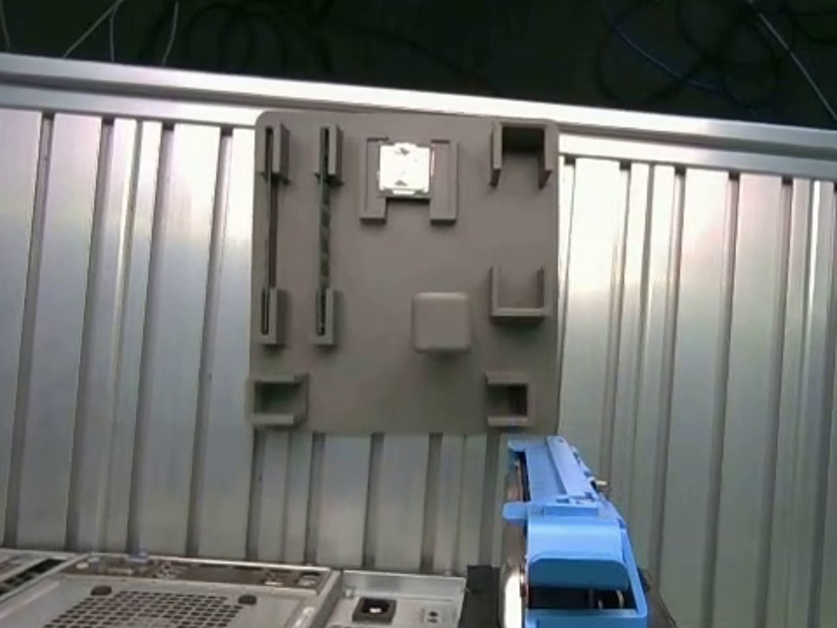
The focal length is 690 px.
Query: the grey fixture plate seen at (410, 274), width
Result: 0.202 m
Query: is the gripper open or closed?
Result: can't tell, since no gripper fingers can be clearly made out in the photo.
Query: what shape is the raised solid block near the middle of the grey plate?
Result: it's roughly a square with rounded corners.
Query: Which is at a greater distance from the camera, the worktop seen at (792, 361) or the item seen at (565, 571)?
Result: the worktop
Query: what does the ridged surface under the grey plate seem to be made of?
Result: it looks like it's made of shiny metal, probably aluminium.
